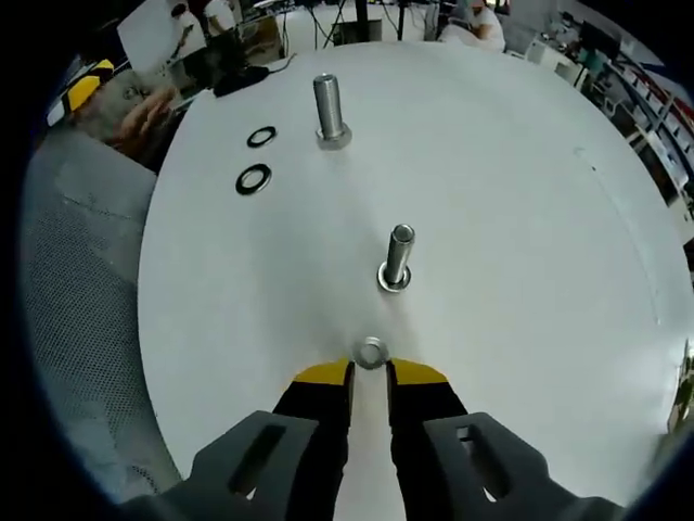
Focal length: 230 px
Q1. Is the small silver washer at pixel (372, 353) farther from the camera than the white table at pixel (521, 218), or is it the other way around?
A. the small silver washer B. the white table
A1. B.

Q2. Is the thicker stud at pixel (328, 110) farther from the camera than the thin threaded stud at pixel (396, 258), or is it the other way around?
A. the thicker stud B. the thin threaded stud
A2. A.

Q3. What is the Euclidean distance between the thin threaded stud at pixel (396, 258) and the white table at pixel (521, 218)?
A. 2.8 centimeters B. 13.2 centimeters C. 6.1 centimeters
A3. B.

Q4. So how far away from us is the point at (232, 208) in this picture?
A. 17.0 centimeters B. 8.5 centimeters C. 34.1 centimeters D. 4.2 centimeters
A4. A.

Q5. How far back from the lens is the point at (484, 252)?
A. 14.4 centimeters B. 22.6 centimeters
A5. A.

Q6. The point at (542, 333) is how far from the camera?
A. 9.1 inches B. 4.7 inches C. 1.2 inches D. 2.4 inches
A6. B.

